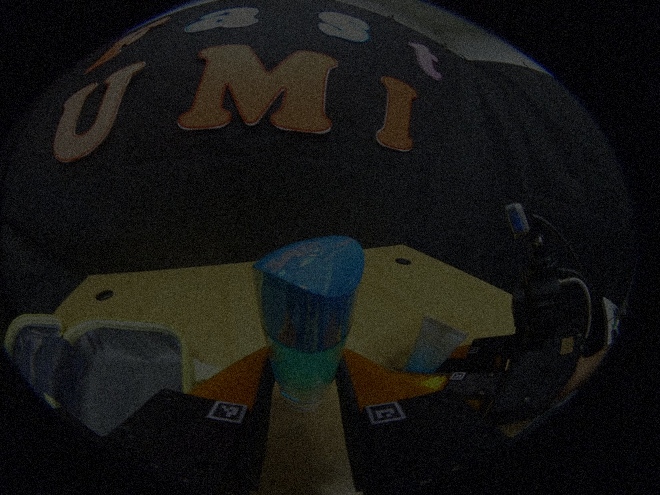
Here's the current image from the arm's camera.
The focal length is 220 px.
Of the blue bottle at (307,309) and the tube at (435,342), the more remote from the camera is the tube.
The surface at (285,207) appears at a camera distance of 0.591 meters.
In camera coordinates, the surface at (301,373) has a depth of 0.095 meters.
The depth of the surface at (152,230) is 0.432 meters.
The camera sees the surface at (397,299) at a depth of 0.476 meters.
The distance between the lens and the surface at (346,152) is 0.584 meters.
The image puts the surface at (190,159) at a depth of 0.404 meters.
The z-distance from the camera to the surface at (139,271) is 0.456 meters.
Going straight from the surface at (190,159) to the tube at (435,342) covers 0.600 meters.
